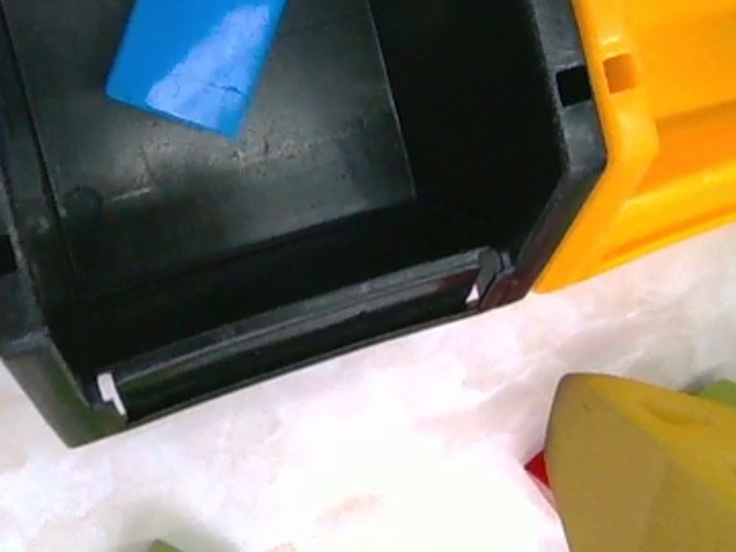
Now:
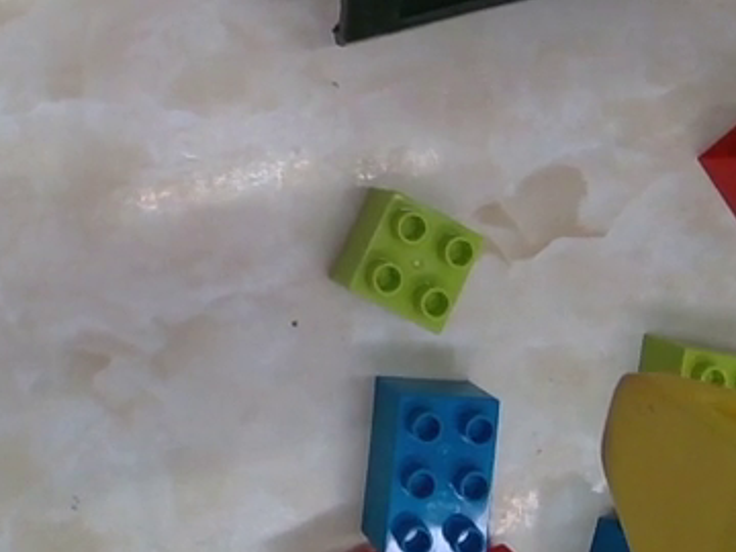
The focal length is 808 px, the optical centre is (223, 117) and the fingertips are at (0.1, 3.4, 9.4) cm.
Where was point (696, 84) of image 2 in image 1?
[524, 383]
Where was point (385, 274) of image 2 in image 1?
out of view
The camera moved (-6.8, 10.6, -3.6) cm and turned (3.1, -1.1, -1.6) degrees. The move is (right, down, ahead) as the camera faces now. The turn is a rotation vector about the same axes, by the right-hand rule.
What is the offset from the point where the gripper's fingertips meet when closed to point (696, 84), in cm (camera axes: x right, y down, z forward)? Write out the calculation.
Same point in image 1: (524, 383)
Lens distortion: small
Without the rotation = (524, 383) rotated by (-3.1, 1.1, 1.6) degrees = (540, 443)
Shift in y = 443 - 84 = 359 px
Pixels from centre = 443 - 117 = 326 px
Depth = (focal length * move down - pixels from centre * move ahead) / shift = (808 * 10.6 - 326 * (-3.6)) / 359 = (8564.8 - (-1173.6)) / 359 = 9738.4 / 359 = 27.1 cm
Right of the camera = (x - centre x) * depth / focal length = (696 - 223) * 27.1 / 808 = 15.9 cm
Down from the camera = (y - centre y) * depth / focal length = (84 - 117) * 27.1 / 808 = -1.1 cm
From the fingertips = (right, down, depth) - fingertips = (15.9, -1.1, 27.1) - (0.1, 3.4, 9.4) = (15.8, -4.5, 17.7) cm
Would closing now pinch that exact spot? no
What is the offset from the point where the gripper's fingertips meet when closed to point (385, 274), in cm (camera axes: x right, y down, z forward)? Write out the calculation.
Same point in image 1: out of view, so can't triangulate
Depth by eye: about 23.0 cm
Right of the camera = (x - centre x) * depth / focal length = (385 - 223) * 23.0 / 808 = 4.6 cm
Down from the camera = (y - centre y) * depth / focal length = (274 - 117) * 23.0 / 808 = 4.5 cm
From the fingertips = (right, down, depth) - fingertips = (4.6, 4.5, 23.0) - (0.1, 3.4, 9.4) = (4.5, 1.1, 13.6) cm
Would closing now pinch that exact spot? no
